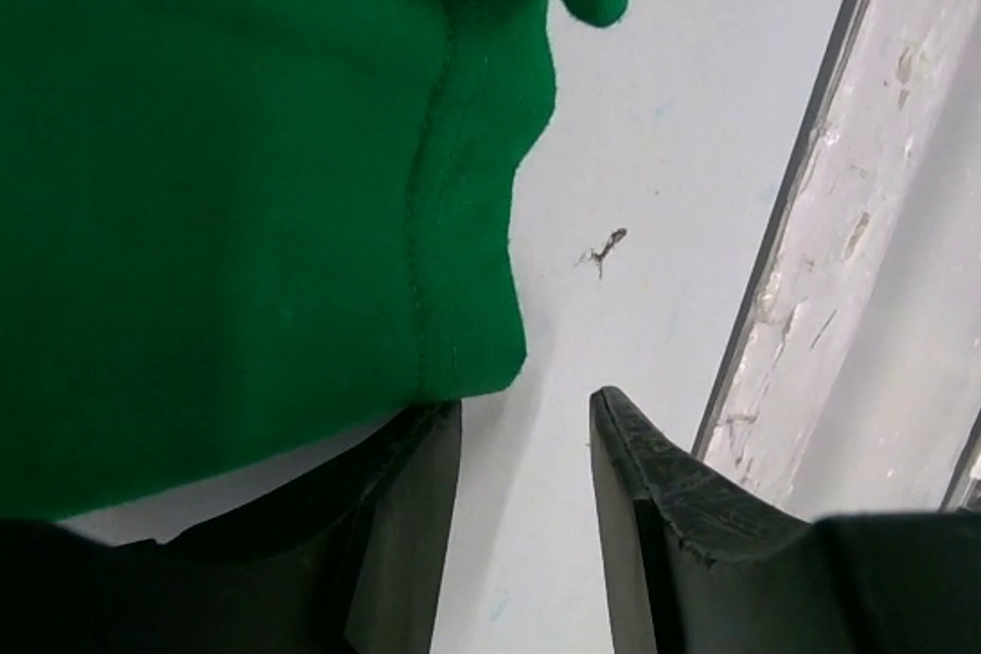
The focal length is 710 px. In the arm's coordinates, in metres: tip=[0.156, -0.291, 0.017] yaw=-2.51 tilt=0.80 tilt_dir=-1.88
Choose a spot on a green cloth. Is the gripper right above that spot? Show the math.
Green cloth: at (261, 96)
Spot straight below the gripper: (487, 374)
Error right in the picture ≈ -0.041 m
Error up in the picture ≈ 0.065 m
Picture right, in the arm's axes = (cos(yaw), sin(yaw)) = (cos(-2.51), sin(-2.51)) = (-0.807, -0.590)
Picture up, in the arm's axes = (-sin(yaw), cos(yaw)) = (0.590, -0.807)
Move = error right × picture right + error up × picture up = -0.041 × (-0.807, -0.590) + 0.065 × (0.590, -0.807) = (0.071, -0.028) m
Goal = tip + move = (0.156, -0.291) + (0.071, -0.028) = (0.227, -0.319) m
Length of the move = √(0.071² + (-0.028)²) = 0.076 m
Lined up (within 0.02 m)? 0.076 ≥ 0.02, so no
